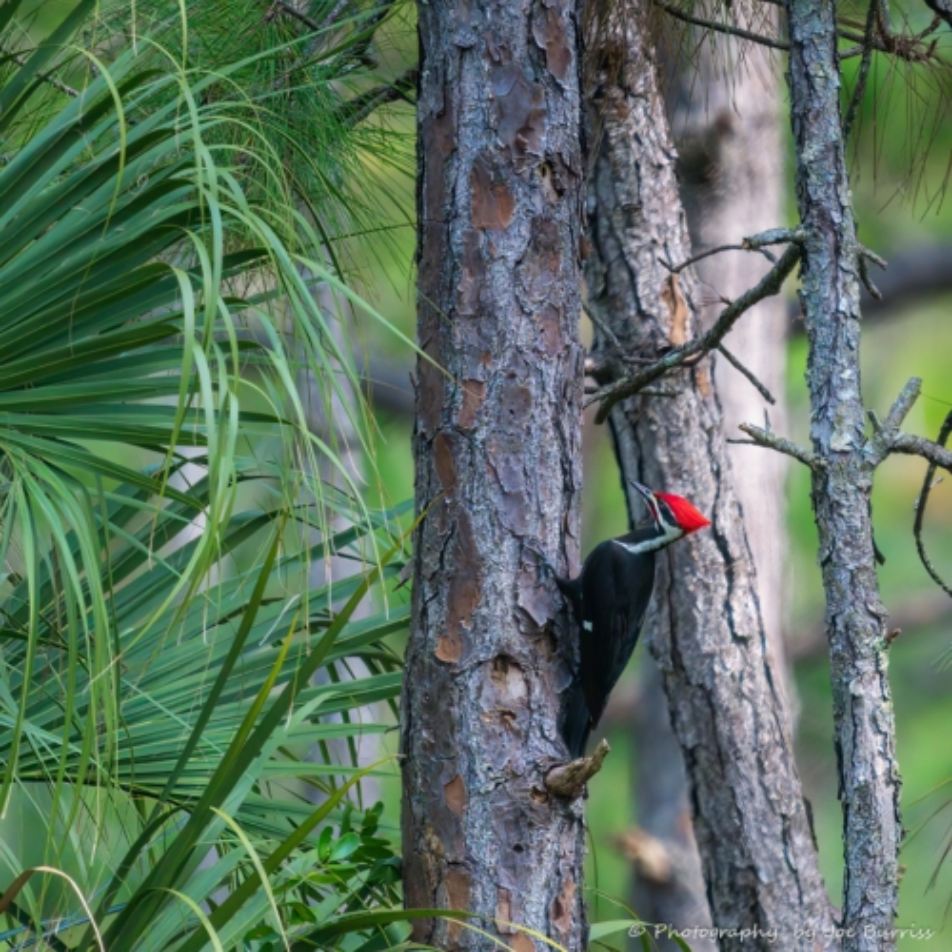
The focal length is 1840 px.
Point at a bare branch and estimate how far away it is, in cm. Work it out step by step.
Pixel: (701, 339)
Endpoints: (596, 416), (798, 259)
Apparent span = √((798 - 596)² + (416 - 259)²) = 256 px
Actual span ≈ 45.4 cm
Distance = focal length × actual span / apparent span = 1840 × 45.4 / 256 = 326.3 cm
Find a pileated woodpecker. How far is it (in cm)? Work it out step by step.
Pixel: (617, 606)
Endpoints: (566, 743), (661, 494)
Apparent span = √((661 - 566)² + (743 - 494)²) = 267 px
Actual span ≈ 39.9 cm
Distance = focal length × actual span / apparent span = 1840 × 39.9 / 267 = 275.0 cm
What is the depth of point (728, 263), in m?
4.881
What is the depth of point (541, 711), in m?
2.630
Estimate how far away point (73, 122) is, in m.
2.367
